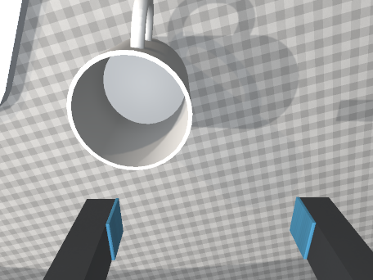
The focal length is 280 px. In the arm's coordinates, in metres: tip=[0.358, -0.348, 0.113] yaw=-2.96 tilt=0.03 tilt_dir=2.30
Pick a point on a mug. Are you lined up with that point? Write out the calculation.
Mug: at (132, 98)
Where the gripper would land: (192, 104)
Gap right in the image ≈ -0.062 m
Gap up in the image ≈ 0.008 m
Image right, in the arm's axes = (cos(yaw), sin(yaw)) = (cos(-2.96), sin(-2.96)) = (-0.984, -0.181)
Image up, in the arm's axes = (-sin(yaw), cos(yaw)) = (0.181, -0.984)
Move = gap right × image right + gap up × image up = -0.062 × (-0.984, -0.181) + 0.008 × (0.181, -0.984) = (0.062, 0.003) m
New position = tip + move = (0.358, -0.348) + (0.062, 0.003) = (0.420, -0.345) m
Distance to move = √(0.062² + 0.003²) = 0.062 m
Lined up (within 0.02 m)? 0.062 ≥ 0.02, so no
